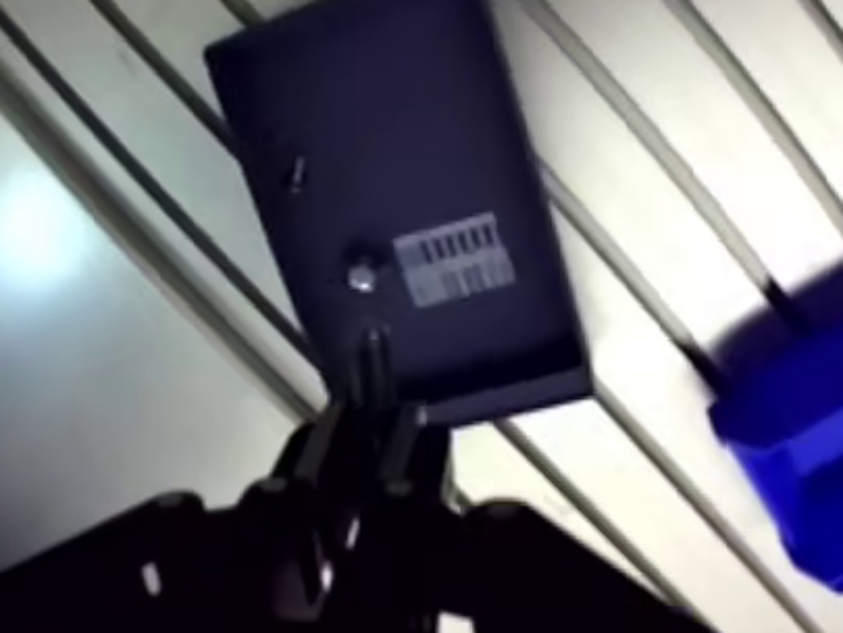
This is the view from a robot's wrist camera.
- The length of the white barcode label is what, in millimetres? Leave out the unit.
= 50
- Set the gripper width for the white barcode label: how wide is it, in millimetres? Leave out the unit.
= 35
- For this image, determine the depth of the white barcode label. In millimetres, please. Leave out the unit.
= 375
